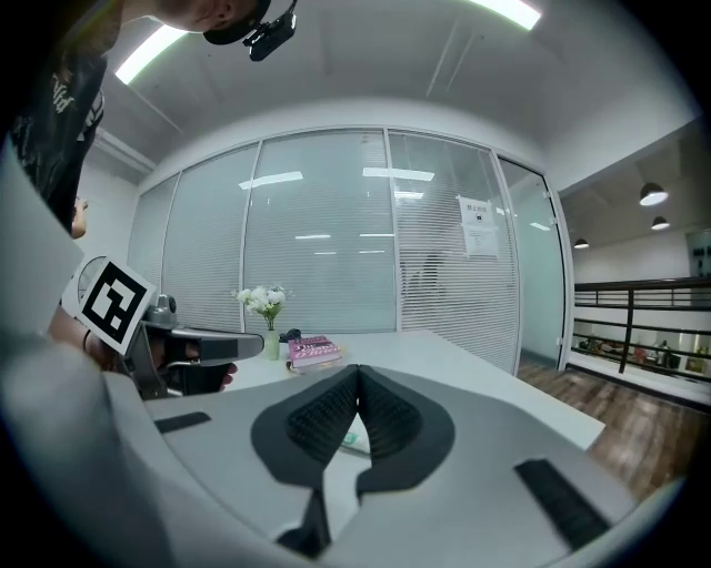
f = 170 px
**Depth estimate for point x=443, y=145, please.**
roughly 113.9 cm

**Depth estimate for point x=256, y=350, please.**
roughly 16.4 cm

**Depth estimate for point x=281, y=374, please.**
roughly 50.1 cm

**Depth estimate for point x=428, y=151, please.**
roughly 113.0 cm

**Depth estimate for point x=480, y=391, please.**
roughly 34.3 cm

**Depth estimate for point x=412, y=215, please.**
roughly 109.5 cm

